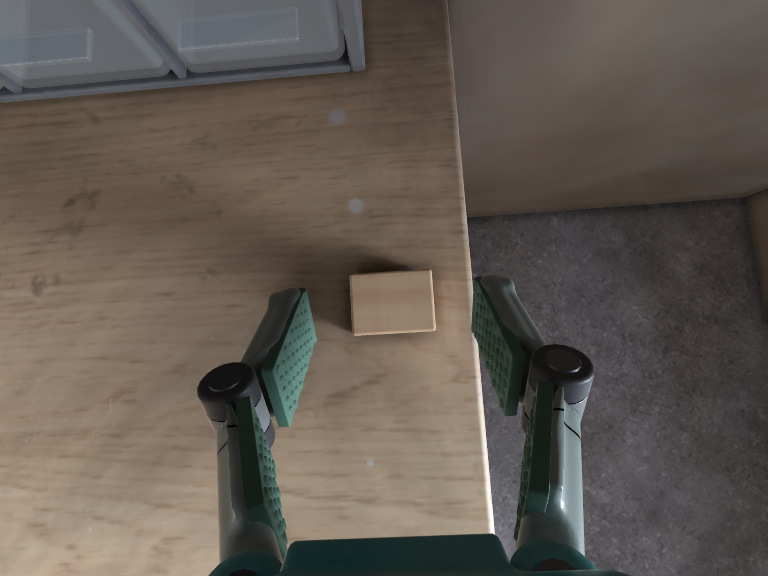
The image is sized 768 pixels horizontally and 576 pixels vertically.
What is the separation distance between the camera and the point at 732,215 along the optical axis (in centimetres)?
106.3

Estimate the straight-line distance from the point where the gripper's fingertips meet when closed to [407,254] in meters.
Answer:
0.073

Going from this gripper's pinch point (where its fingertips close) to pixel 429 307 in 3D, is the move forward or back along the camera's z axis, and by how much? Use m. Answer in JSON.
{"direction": "forward", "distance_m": 0.044}

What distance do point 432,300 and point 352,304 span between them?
38mm

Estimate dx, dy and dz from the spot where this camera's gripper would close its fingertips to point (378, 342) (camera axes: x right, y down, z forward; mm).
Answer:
(-6, 15, 61)

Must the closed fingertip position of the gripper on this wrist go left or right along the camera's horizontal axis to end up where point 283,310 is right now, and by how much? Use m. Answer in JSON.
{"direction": "left", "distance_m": 0.036}

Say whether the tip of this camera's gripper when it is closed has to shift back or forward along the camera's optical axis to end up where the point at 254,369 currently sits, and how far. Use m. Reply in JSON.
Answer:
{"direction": "back", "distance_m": 0.028}

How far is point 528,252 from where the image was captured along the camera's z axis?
107.8 cm

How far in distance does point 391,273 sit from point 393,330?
0.027m

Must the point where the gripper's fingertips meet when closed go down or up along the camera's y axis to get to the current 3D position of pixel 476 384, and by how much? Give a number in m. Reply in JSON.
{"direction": "down", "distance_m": 0.035}

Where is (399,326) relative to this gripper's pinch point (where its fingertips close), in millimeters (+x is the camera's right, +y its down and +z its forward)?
(4, 5, 43)

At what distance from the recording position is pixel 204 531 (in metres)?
0.190

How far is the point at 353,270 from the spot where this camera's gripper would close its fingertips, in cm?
7.2

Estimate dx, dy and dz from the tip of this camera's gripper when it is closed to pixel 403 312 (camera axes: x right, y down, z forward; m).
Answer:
(0.006, -0.002, 0.044)

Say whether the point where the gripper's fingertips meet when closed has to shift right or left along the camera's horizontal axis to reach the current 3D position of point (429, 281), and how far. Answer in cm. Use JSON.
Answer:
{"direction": "right", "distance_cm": 1.9}

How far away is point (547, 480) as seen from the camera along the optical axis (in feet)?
0.233

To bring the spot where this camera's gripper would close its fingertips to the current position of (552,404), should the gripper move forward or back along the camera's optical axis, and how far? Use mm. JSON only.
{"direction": "back", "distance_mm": 50}

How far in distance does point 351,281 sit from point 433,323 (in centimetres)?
4.4

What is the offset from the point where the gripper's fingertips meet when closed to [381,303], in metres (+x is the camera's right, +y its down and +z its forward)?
(-0.004, -0.006, 0.045)

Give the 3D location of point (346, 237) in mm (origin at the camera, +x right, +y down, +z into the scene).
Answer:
(-20, -27, 204)
